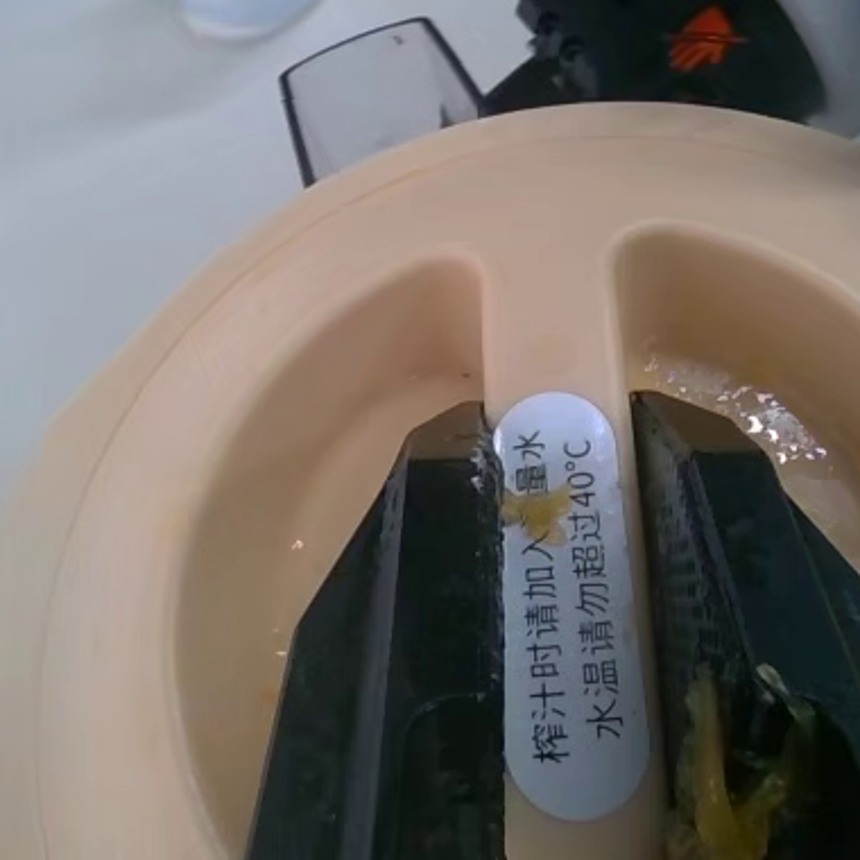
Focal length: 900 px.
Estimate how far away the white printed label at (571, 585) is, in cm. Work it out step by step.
Real size ≈ 4.1 cm
Opposite edges: (564, 394), (580, 819)
Apparent size = sqrt((580 - 564)^2 + (819 - 394)^2) = 425 px
Depth = focal length * real size / apparent size = 900 * 4.1 / 425 = 8.7 cm
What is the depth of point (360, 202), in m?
0.127
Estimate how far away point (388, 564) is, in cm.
6.8
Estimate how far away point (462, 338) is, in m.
0.122
